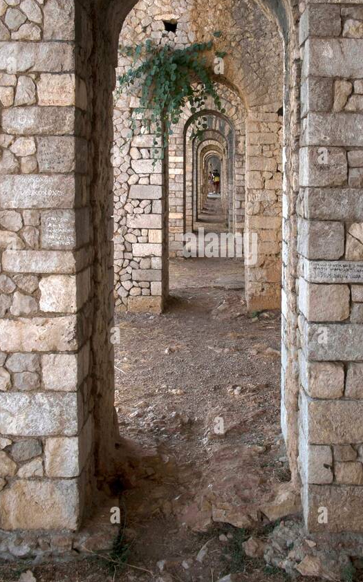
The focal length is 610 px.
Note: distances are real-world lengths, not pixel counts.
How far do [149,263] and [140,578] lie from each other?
6.46 metres

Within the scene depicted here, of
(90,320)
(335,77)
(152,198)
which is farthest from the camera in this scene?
(152,198)

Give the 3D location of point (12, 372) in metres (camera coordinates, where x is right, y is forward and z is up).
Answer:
(-0.98, 3.63, -0.47)

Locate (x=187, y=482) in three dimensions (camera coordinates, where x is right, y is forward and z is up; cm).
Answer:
(4, 443, -139)

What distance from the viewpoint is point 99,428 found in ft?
14.2

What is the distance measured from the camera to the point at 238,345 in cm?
786

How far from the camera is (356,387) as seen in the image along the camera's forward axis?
11.4ft

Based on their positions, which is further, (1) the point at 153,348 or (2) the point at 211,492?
(1) the point at 153,348

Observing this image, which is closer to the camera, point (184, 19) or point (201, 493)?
point (201, 493)

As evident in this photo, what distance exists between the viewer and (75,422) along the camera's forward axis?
3.62 metres

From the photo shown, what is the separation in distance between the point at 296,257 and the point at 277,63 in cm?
585

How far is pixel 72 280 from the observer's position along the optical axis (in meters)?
3.56

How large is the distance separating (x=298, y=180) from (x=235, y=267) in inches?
396

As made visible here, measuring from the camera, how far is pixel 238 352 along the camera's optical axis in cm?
755

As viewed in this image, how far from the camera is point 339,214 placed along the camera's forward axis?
3422 mm

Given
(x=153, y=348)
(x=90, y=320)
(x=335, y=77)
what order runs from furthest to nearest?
(x=153, y=348)
(x=90, y=320)
(x=335, y=77)

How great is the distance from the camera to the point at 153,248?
9.56 meters

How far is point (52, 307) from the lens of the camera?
3.58 meters

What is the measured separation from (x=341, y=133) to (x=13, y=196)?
190cm

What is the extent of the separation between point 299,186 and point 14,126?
5.81 ft

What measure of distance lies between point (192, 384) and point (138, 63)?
5.09 metres

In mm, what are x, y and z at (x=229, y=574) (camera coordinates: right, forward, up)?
(276, 3508, -1621)
